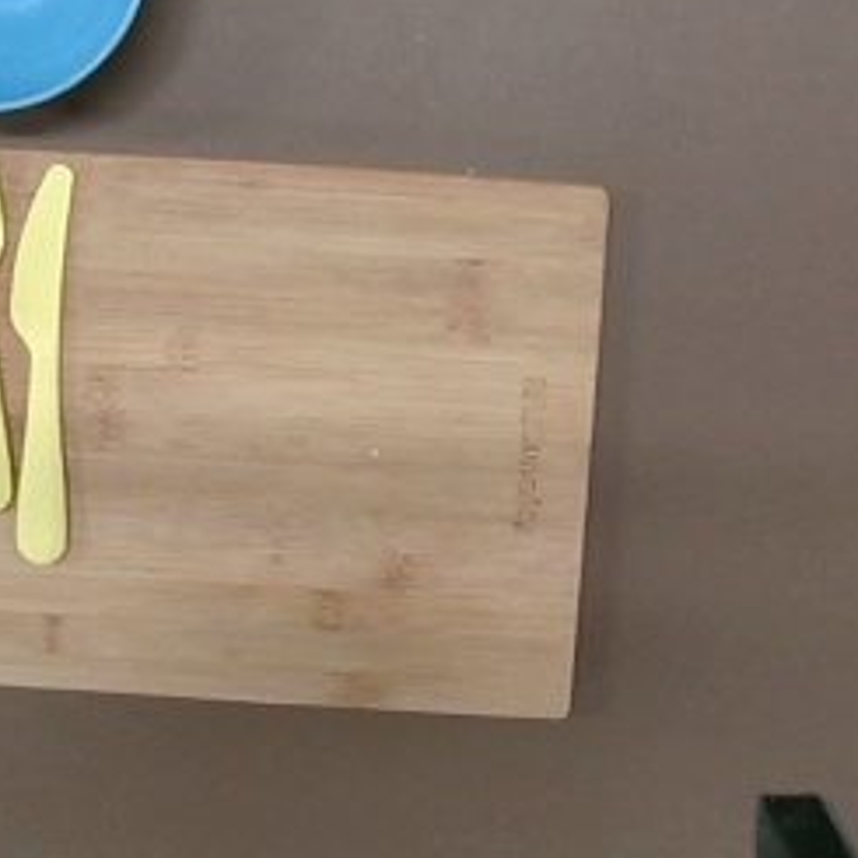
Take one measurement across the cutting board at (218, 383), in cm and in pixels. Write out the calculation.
True size ≈ 23.6 cm
Edges: (198, 694), (233, 163)
Size in pixels = √((233 − 198)² + (694 − 163)²) = 532 px
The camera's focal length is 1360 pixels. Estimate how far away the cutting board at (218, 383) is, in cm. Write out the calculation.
Depth = focal length × true size / size in pixels = 1360 × 23.6 / 532 = 60.3 cm
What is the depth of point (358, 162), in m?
0.59
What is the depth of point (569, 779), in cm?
62.3
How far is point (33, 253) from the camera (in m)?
0.58
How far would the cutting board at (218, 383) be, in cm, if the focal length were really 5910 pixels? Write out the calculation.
Depth = focal length × true size / size in pixels = 5910 × 23.6 / 532 = 262.2 cm
